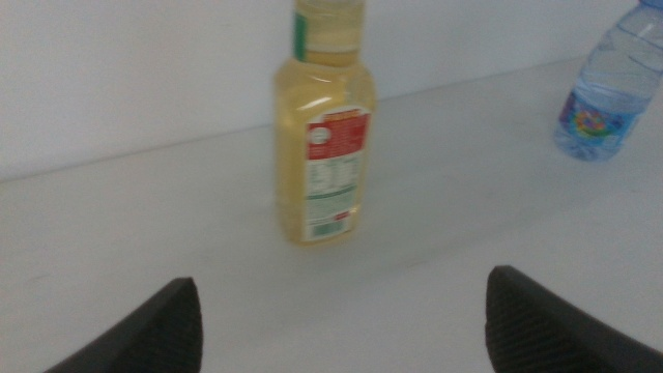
- The yellow-liquid bottle at pixel (322, 135) and pixel (193, 211): how much farther off is the second one? (in millimeters) Roughly is fine.
= 100
- Checking: how far is pixel (184, 193) from my camera right now? (in millimeters) Roughly is fine.
= 415
- Which lies at a shorter distance from the camera: pixel (289, 177) or pixel (203, 200)?
= pixel (289, 177)
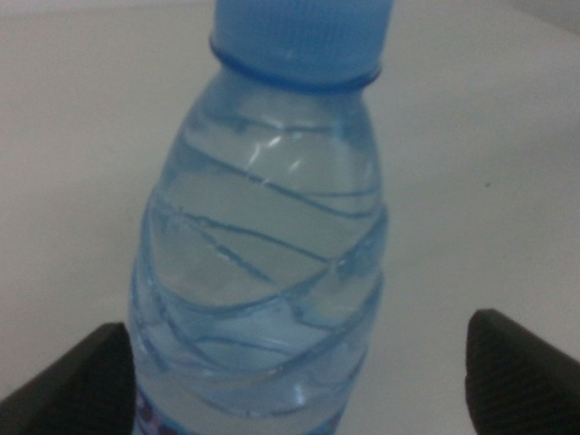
- The bottle at pixel (259, 242) and pixel (505, 97): how much farther off is the second one? (in millimeters) Roughly is fine.
= 192
- Checking: how far is pixel (185, 17) from my camera right now? (in millimeters) Roughly is fine.
= 526
- Which lies at a shorter distance from the camera: pixel (295, 382) or pixel (230, 192)?
= pixel (295, 382)
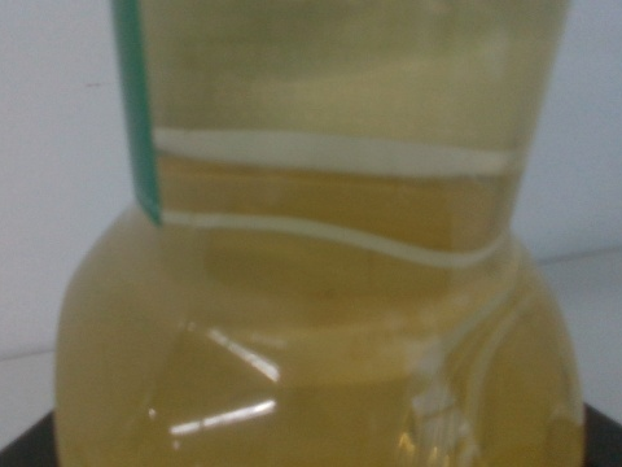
- Checking: how far is the yellow bottle at pixel (314, 323) from my camera right now? (in millimeters) Roughly is fine.
= 286
- Which lies at a shorter distance from the camera: pixel (174, 95) or pixel (402, 217)?
= pixel (174, 95)
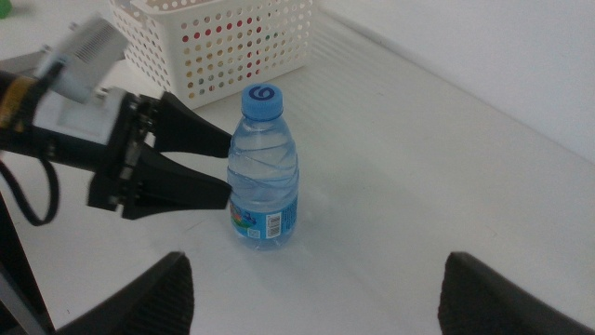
- Checking: how far is the bottle at pixel (263, 167) from my camera right now? (in millimeters) Roughly is fine.
= 331
- Which lies at a shorter distance from the camera: pixel (426, 21) or pixel (555, 223)?
= pixel (555, 223)
